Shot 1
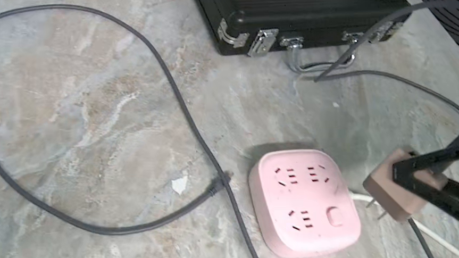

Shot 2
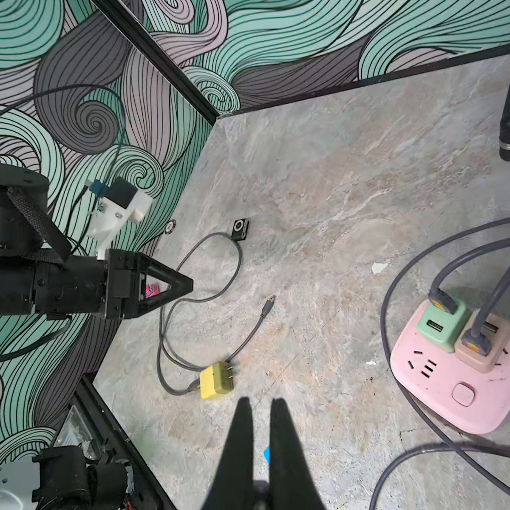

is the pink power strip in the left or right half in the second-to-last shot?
Right

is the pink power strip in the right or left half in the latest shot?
Right

